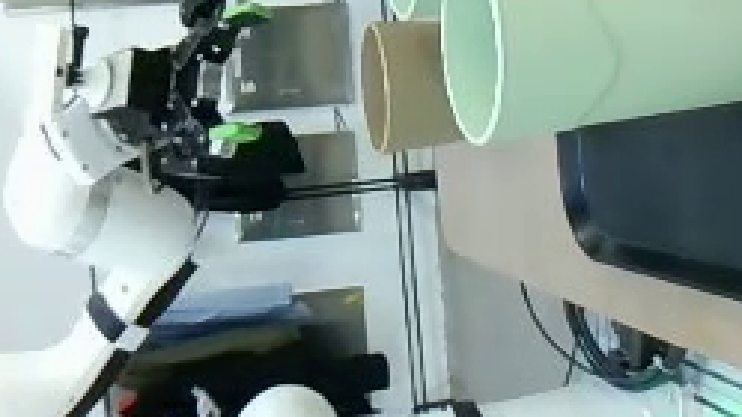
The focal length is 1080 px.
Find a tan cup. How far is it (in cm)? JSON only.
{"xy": [406, 96], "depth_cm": 66.6}
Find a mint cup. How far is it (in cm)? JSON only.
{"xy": [558, 40], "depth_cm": 44.4}
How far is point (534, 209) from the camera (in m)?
0.879
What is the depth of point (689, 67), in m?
0.476
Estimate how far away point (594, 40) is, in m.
0.451
